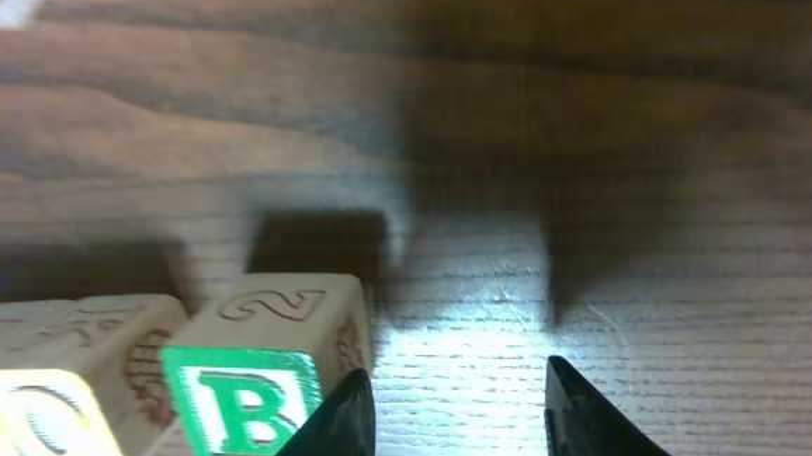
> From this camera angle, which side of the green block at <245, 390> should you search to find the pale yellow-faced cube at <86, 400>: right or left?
Left.
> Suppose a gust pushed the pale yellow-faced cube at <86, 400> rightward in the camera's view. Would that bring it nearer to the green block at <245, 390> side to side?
Yes.
